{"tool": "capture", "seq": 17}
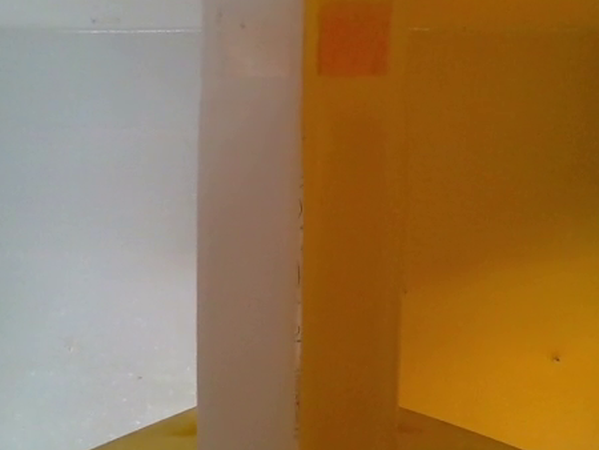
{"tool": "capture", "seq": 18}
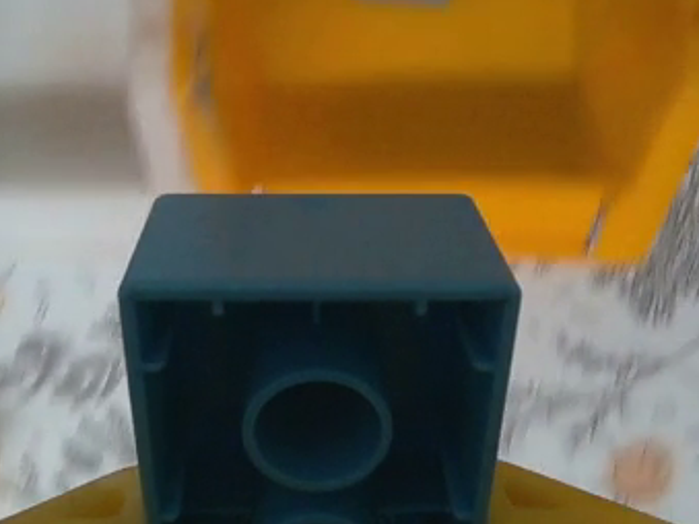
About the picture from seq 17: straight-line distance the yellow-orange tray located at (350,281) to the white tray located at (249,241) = 0.01 m
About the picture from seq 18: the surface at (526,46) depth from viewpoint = 0.25 m
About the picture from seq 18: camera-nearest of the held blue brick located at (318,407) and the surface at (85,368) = the held blue brick located at (318,407)
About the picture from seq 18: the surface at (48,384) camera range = 0.27 m
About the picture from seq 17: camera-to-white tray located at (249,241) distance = 0.05 m
